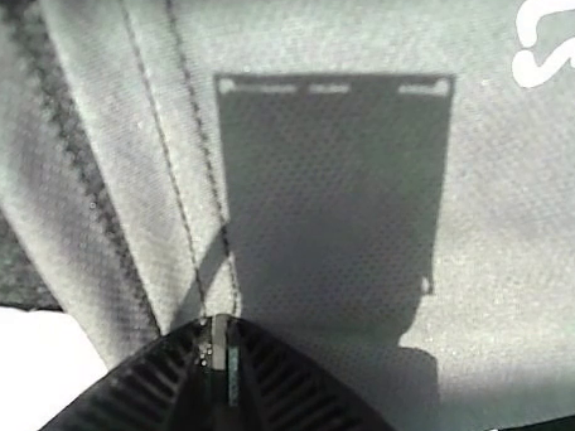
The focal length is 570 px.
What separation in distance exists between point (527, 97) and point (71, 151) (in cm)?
8.7

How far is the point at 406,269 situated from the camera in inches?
4.80

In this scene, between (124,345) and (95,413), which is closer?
(95,413)

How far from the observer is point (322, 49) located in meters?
0.104

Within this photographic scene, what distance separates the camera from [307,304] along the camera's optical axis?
12.5 cm

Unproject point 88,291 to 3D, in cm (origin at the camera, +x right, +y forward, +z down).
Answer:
(-4.3, 12.3, 1.7)

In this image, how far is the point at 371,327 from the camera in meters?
0.128

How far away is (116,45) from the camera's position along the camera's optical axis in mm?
104

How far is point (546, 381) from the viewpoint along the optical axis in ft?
0.444

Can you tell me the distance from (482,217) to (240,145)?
51 mm

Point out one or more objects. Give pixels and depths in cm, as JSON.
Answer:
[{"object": "grey shirt", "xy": [382, 130], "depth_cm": 11.0}]

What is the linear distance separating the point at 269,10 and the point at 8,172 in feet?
0.191

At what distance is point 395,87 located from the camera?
10.7cm

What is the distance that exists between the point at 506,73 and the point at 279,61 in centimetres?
4.2

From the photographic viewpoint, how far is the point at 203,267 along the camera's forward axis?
12.1 centimetres

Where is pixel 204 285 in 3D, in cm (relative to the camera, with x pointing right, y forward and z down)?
(-1.8, 12.3, 1.5)
